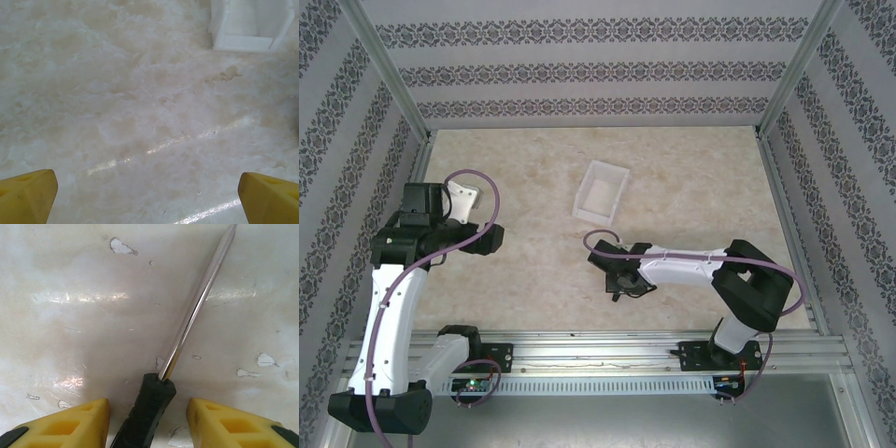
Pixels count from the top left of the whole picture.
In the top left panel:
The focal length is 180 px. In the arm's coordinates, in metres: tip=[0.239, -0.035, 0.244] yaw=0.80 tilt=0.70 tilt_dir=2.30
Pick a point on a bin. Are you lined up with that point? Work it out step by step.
Bin: at (243, 42)
Going straight down, the gripper lands at: (139, 165)
Error right in the picture ~ 0.189 m
Error up in the picture ~ 0.222 m
Picture right, in the arm's axes = (cos(yaw), sin(yaw)) = (cos(0.80), sin(0.80)) = (0.697, 0.717)
Picture up, in the arm's axes = (-sin(yaw), cos(yaw)) = (-0.717, 0.697)
Move = error right * picture right + error up * picture up = 0.189 * (0.697, 0.717) + 0.222 * (-0.717, 0.697) = (-0.027, 0.290) m
Goal = tip + move = (0.239, -0.035) + (-0.027, 0.290) = (0.212, 0.255) m
Distance to move = sqrt((-0.027)**2 + 0.290**2) = 0.291 m
Lined up (within 0.02 m)? 0.291 >= 0.02, so no
